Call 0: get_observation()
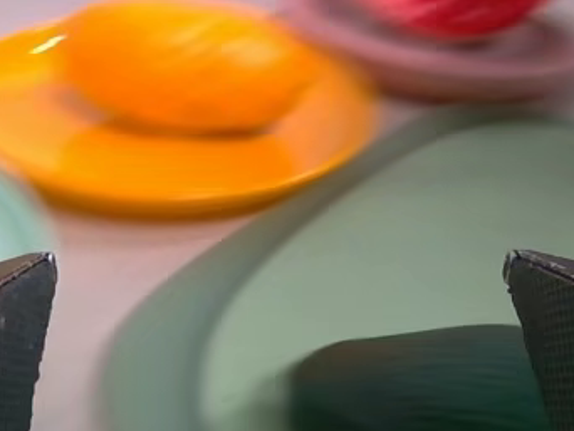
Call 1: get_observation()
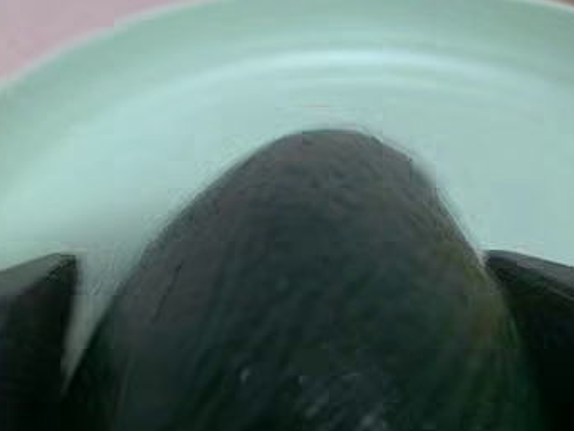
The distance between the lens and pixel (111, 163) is 15.0 centimetres.
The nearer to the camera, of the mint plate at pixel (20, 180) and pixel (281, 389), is pixel (281, 389).
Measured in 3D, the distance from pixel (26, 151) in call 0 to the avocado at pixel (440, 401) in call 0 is 20.0 centimetres.
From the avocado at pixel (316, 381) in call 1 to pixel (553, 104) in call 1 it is 12.5 centimetres.
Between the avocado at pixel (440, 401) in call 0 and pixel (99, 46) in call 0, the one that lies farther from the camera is pixel (99, 46) in call 0.
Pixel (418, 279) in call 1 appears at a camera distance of 7.8 centimetres.
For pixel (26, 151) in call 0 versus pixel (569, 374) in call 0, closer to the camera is pixel (569, 374) in call 0.
